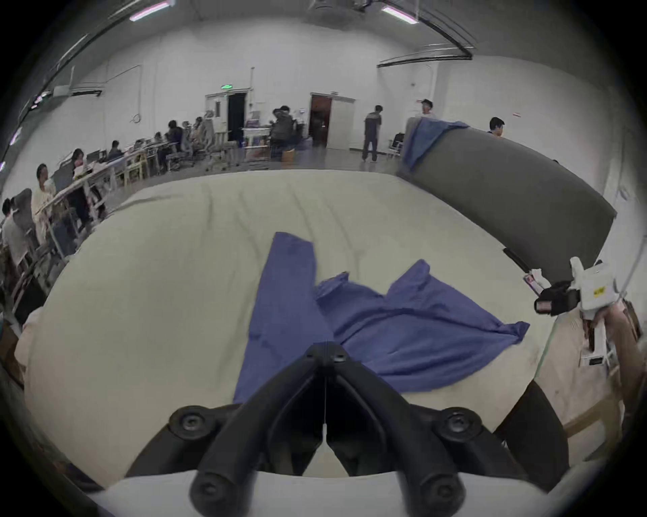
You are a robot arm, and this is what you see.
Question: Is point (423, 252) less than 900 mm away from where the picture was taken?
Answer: Yep

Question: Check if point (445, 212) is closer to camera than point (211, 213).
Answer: Nope

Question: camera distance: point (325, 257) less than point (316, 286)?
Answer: Nope

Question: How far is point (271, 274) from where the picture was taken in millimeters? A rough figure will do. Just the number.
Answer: 389

